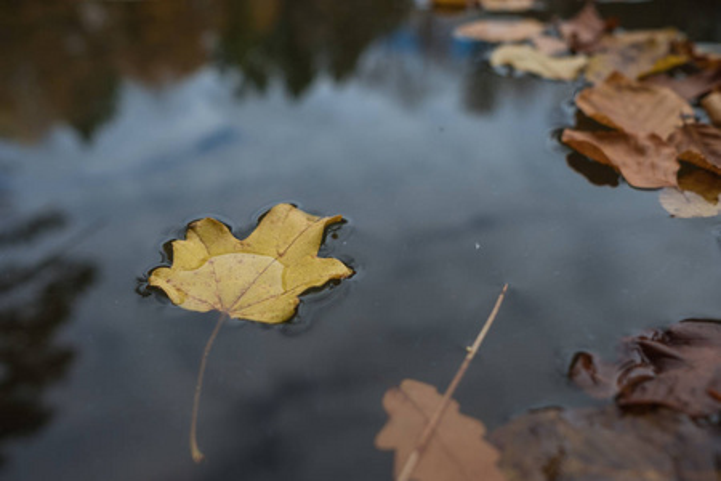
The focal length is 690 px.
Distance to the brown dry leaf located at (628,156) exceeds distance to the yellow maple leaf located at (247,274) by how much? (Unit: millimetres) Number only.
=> 89
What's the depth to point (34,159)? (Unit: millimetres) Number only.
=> 481
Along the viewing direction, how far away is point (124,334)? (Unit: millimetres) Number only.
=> 338
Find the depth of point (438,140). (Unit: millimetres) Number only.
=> 497
